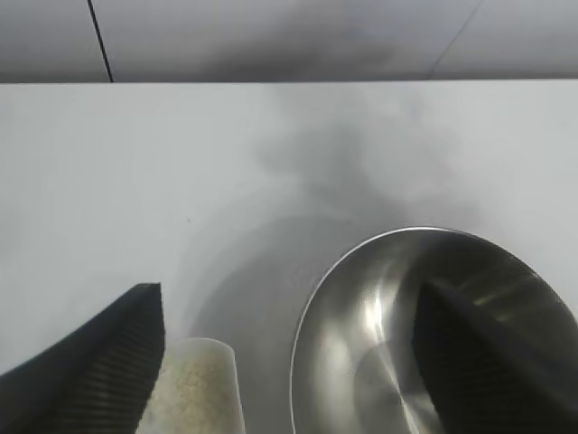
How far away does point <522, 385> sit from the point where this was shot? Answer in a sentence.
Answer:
The depth at point <522, 385> is 7.4cm.
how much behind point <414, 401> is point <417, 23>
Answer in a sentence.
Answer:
From the viewpoint, point <417, 23> is farther than point <414, 401> by approximately 15.8cm.
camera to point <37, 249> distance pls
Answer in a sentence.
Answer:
The z-distance from the camera to point <37, 249> is 36.5cm.
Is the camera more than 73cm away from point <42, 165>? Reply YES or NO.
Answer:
NO
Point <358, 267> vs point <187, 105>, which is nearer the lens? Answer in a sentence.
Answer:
When point <358, 267> and point <187, 105> are compared by distance to the camera, the closer is point <358, 267>.
